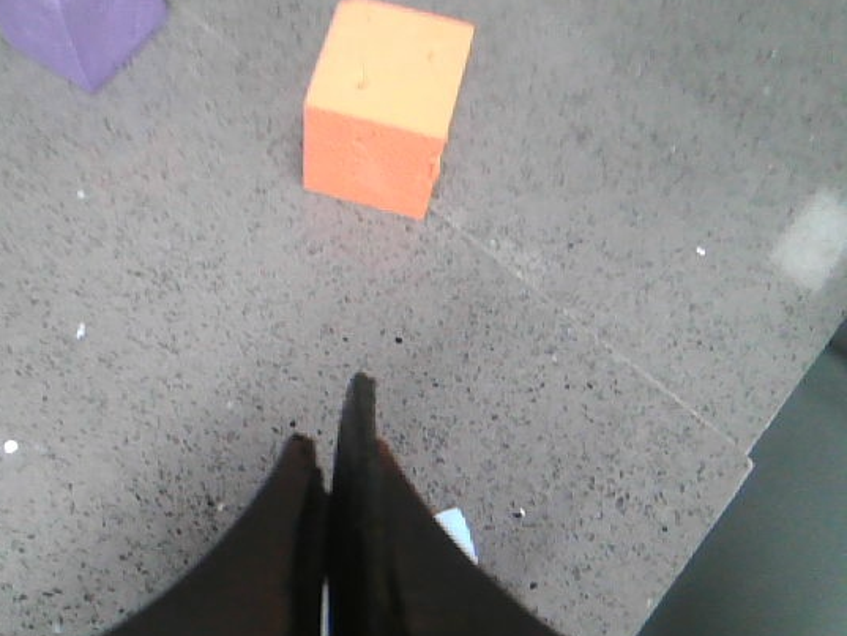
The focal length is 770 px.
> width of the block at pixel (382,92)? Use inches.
2.3 inches
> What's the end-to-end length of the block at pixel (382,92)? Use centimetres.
8.5 centimetres
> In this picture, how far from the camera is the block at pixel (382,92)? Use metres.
0.317 metres
